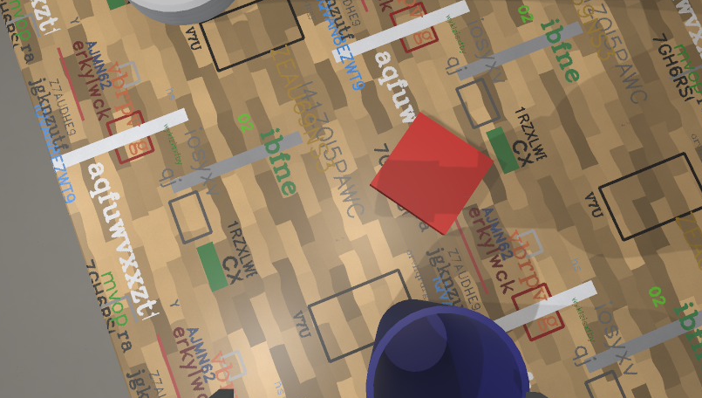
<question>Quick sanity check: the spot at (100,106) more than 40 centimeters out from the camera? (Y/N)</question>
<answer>N</answer>
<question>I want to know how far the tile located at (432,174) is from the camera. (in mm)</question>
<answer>271 millimeters</answer>
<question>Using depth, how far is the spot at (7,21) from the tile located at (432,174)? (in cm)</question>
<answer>29.9 centimeters</answer>
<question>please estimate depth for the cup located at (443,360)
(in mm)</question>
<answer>259 millimeters</answer>
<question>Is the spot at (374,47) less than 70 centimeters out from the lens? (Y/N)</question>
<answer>Y</answer>
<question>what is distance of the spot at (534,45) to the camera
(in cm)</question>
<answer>28.8 centimeters</answer>
